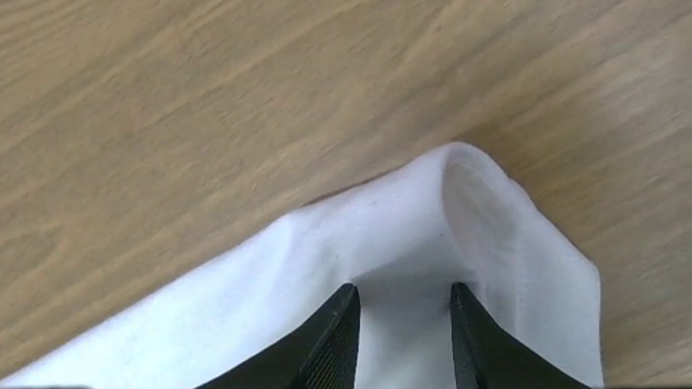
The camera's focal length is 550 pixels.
I need to move sideways to line up with the white cloth at pixel (441, 221), and the move is 0.010 metres to the right.
Only counting the approach direction, the white cloth at pixel (441, 221) is forward of the fingertip plane by 0.011 metres.
